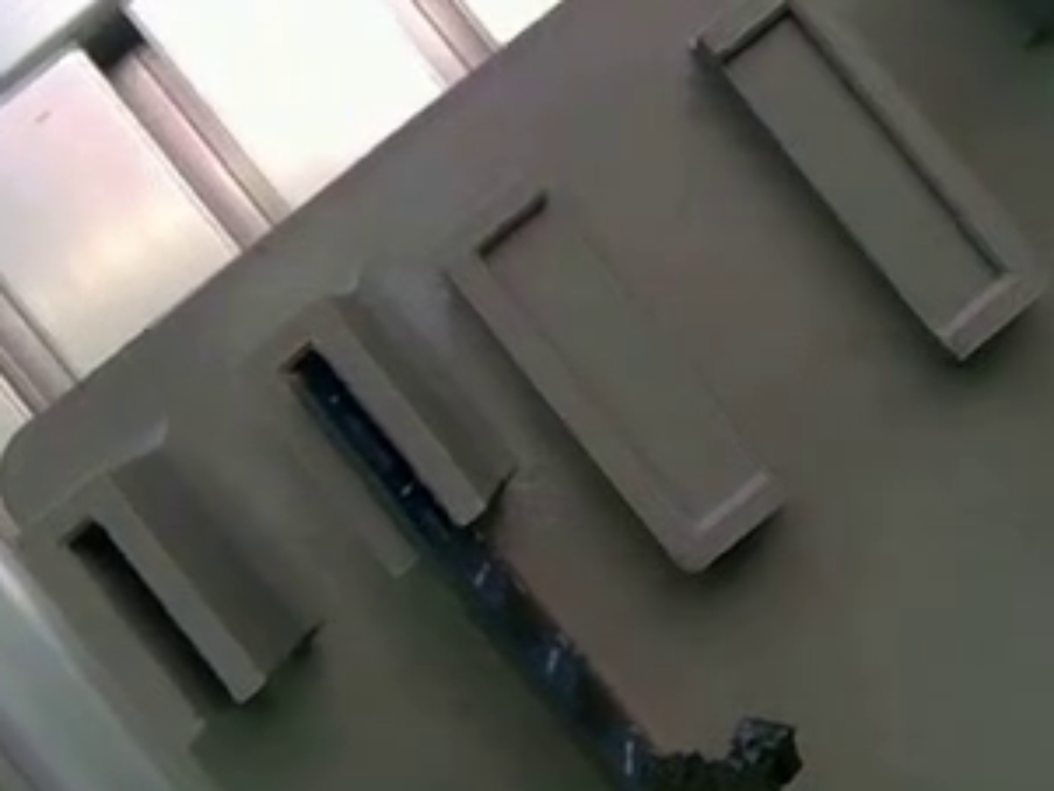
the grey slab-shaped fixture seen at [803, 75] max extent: 5.7 cm
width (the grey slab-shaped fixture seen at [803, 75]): 1.8 cm
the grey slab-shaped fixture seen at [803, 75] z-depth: 19.6 cm
